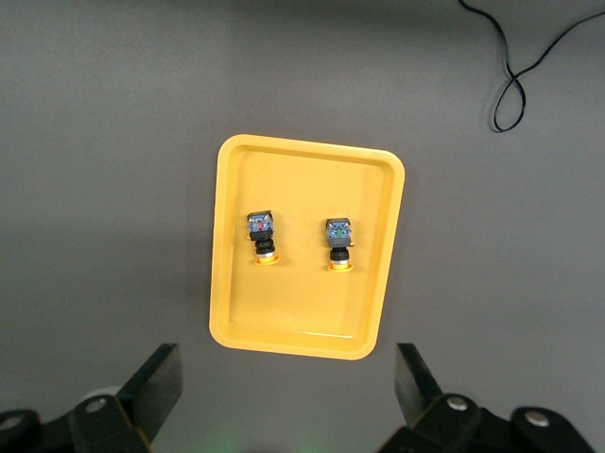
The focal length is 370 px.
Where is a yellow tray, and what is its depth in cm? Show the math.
Location: (288, 307)
Edge pixels: (291, 353), (314, 143)
Apparent size = √((314 - 291)² + (353 - 143)²) = 211 px
True size ≈ 33.0 cm
Depth = focal length · true size / apparent size = 370 · 33.0 / 211 = 57.9 cm
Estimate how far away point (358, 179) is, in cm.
54.1
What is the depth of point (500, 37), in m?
0.494
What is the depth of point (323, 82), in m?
0.511
